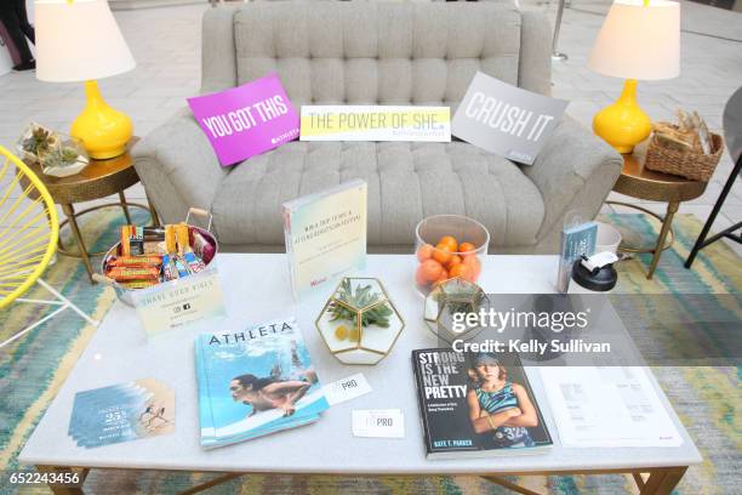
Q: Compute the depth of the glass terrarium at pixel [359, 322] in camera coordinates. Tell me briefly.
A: Estimated at 1.38 meters.
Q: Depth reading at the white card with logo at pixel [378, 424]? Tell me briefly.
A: Maybe 1.30 meters.
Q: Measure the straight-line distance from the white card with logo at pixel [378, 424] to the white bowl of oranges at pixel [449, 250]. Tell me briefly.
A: Just about 0.49 meters.
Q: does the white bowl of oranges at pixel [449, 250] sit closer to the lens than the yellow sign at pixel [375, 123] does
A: yes
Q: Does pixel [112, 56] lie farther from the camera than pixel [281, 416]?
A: yes
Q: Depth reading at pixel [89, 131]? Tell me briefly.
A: Maybe 2.12 meters.
